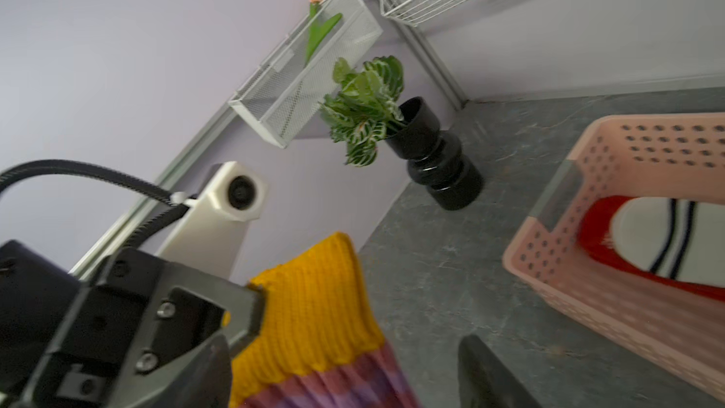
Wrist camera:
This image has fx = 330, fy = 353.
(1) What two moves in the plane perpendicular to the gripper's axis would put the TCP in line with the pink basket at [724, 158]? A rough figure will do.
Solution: 37 centimetres to the right / 4 centimetres down
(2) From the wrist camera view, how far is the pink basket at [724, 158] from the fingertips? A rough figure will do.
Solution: 43 centimetres
